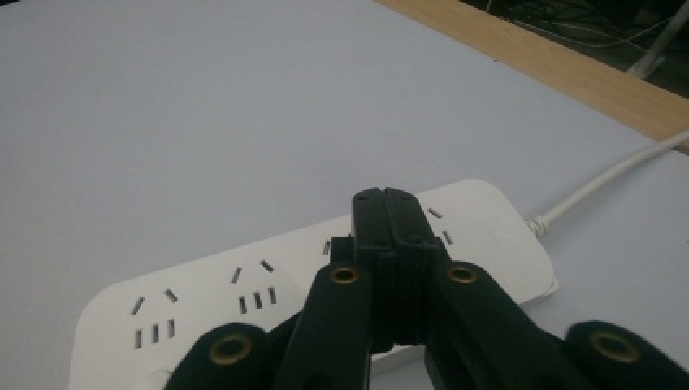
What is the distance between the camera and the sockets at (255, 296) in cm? 15.0 centimetres
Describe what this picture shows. A black robot gripper with closed jaws is held over a white power strip lying on a pale surface, with a white cord running off to the right.
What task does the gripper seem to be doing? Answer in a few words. Reaching toward a power strip
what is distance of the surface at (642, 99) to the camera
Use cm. 28.7 centimetres
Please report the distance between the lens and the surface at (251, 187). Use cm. 22.3 centimetres
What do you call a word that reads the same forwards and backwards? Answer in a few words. A palindrome
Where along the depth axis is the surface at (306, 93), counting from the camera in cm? 27.5 centimetres
